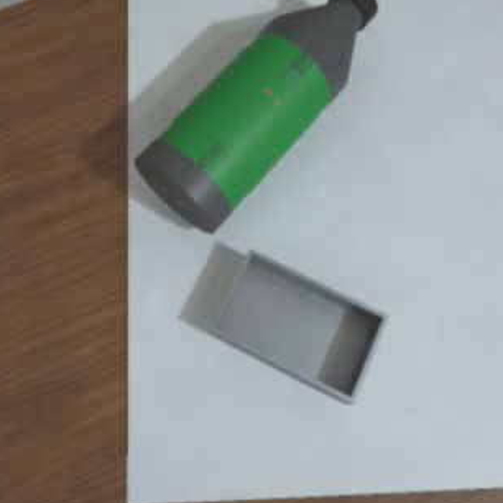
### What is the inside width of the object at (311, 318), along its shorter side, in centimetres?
Around 4.7 centimetres.

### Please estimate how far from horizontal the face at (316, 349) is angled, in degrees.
Around 0 degrees.

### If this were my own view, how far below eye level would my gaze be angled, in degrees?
Around 76 degrees.

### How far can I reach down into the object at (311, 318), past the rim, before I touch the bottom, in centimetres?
Around 2.1 centimetres.

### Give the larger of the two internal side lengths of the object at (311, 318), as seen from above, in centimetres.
Around 8.0 centimetres.

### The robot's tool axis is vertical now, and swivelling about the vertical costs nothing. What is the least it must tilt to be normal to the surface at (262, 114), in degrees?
Around 23 degrees.

